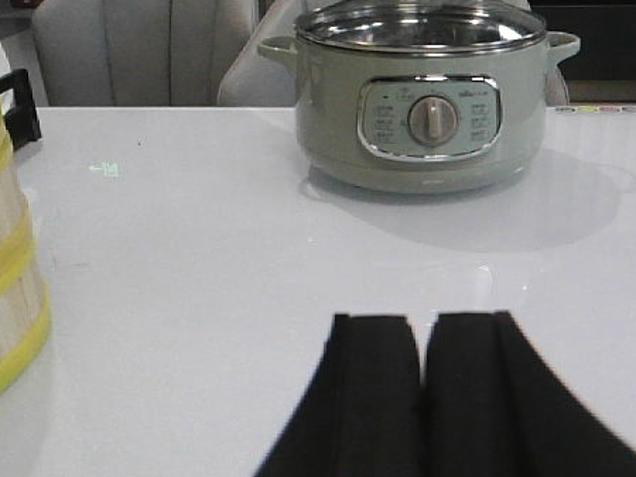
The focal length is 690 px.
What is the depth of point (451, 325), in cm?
14.8
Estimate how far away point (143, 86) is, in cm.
152.8
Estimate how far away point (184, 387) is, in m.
0.397
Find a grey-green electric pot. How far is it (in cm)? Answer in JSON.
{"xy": [421, 76], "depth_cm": 56.1}
